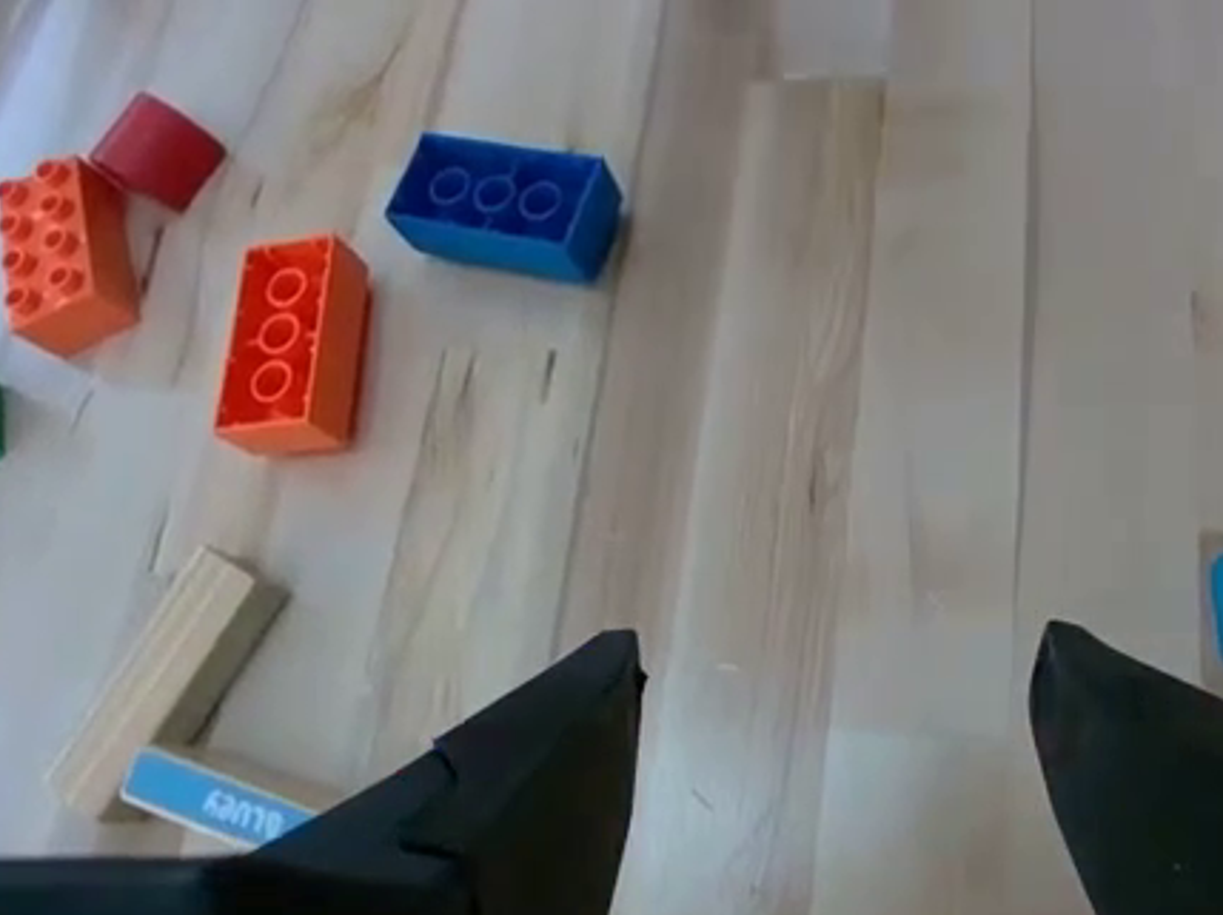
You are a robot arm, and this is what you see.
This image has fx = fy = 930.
Does the left side of the frame lie nearer to the short orange block @ (303,295) than the right side does? yes
For someone being photographed and looking back at this camera, is the red block @ (158,155) on their right or left? right
